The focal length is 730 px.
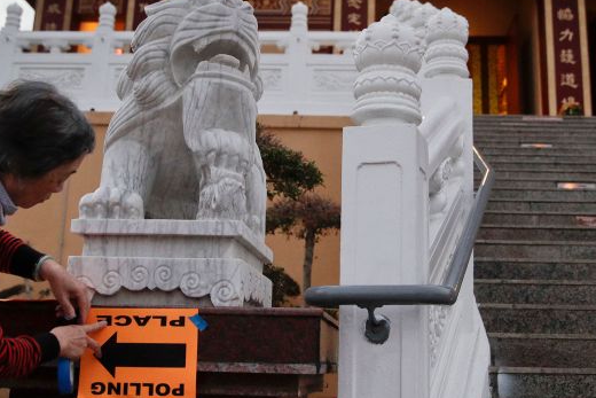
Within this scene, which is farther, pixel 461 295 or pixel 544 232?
pixel 544 232

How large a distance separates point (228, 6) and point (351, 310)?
1139 mm

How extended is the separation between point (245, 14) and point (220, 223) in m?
0.79

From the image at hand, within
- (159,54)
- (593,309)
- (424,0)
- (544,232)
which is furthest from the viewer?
(424,0)

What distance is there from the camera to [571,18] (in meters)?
11.5

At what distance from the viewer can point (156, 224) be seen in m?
2.34

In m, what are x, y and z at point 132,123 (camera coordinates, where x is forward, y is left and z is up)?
(2.58, 0.58, 0.27)

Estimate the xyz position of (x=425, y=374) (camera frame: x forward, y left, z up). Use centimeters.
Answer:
(228, -40, -54)

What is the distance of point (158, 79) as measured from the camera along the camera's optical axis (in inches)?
102

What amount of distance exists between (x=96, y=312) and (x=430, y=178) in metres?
1.38

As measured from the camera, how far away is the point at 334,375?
6.66m

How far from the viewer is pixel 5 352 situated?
5.54ft

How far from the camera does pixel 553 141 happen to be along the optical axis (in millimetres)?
7945

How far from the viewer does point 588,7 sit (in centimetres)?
1331

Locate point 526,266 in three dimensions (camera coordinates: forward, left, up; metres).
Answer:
(4.49, -1.41, -0.42)

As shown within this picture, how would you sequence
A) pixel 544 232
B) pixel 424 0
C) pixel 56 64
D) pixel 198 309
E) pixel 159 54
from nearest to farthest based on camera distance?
1. pixel 198 309
2. pixel 159 54
3. pixel 544 232
4. pixel 56 64
5. pixel 424 0

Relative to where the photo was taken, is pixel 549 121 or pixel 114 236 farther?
pixel 549 121

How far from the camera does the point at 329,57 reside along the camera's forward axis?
8358mm

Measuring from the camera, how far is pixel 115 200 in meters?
2.39

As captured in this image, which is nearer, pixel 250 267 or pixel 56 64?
pixel 250 267

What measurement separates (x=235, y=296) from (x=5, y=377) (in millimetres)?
657

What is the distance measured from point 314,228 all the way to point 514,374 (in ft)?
10.9

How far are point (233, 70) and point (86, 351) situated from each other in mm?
1046
